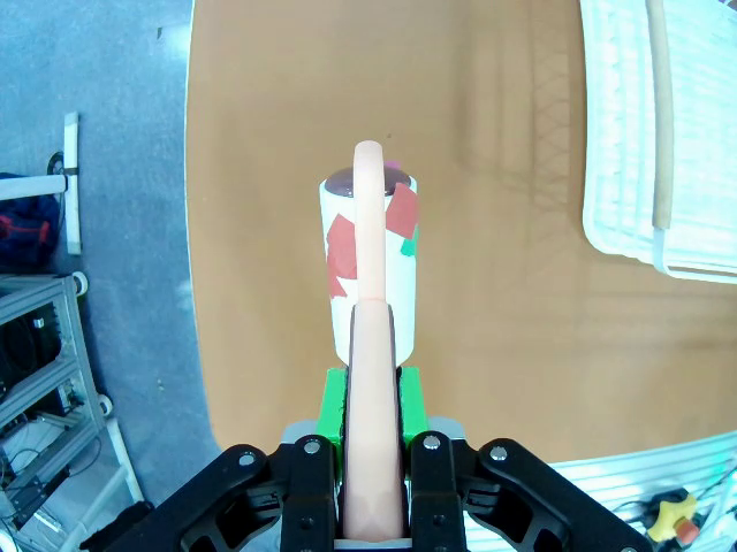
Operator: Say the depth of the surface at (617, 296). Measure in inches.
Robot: Roughly 14.6 in from the viewpoint.
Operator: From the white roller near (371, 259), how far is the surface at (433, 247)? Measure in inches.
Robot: roughly 9.1 in
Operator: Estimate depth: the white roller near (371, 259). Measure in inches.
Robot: The camera is 5.7 in from the white roller near (371, 259).
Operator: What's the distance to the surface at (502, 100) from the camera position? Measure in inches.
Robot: About 13.2 in.
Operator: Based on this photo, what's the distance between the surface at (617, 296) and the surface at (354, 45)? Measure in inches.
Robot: Just about 13.8 in.
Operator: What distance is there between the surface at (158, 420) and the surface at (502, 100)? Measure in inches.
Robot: Roughly 57.4 in.
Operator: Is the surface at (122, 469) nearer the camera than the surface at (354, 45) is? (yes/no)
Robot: no
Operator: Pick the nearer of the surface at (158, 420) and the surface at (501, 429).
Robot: That's the surface at (501, 429).
